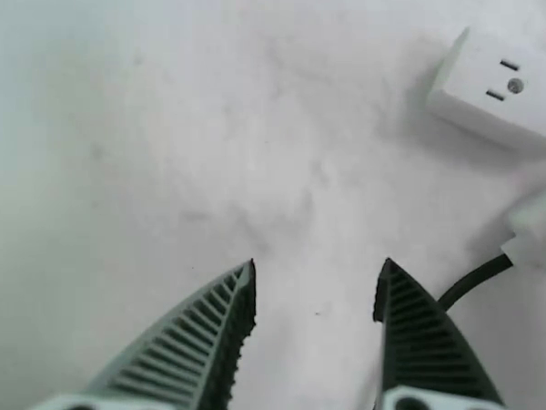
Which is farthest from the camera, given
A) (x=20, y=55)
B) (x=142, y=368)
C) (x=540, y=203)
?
(x=20, y=55)

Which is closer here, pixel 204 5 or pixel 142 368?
pixel 142 368

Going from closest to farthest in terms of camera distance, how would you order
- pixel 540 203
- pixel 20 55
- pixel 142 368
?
pixel 142 368, pixel 540 203, pixel 20 55

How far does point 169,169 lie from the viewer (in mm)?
202

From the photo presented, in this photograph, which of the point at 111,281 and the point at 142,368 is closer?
the point at 142,368

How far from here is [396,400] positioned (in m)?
0.074

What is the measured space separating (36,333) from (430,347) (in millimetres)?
197

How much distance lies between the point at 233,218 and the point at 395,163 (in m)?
0.077

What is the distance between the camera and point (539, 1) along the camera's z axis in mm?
171

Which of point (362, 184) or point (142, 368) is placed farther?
point (362, 184)

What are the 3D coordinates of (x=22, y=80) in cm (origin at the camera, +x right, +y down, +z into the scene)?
(-13.3, -6.6, 22.0)

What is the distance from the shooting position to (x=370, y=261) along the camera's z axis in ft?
0.586

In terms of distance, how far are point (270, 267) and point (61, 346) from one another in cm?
11.3

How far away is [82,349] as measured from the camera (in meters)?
0.204

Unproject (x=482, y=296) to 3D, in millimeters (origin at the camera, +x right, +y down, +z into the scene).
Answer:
(86, 37, 168)

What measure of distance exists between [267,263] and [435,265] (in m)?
0.072

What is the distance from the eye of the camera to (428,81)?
17.9 cm

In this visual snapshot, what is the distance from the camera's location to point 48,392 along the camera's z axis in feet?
0.673

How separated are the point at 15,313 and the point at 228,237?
11.9 cm

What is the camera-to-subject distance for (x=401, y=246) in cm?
17.6

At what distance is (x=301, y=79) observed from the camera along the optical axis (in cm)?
18.9

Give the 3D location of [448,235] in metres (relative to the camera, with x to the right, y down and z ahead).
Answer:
(0.074, 0.013, 0.173)
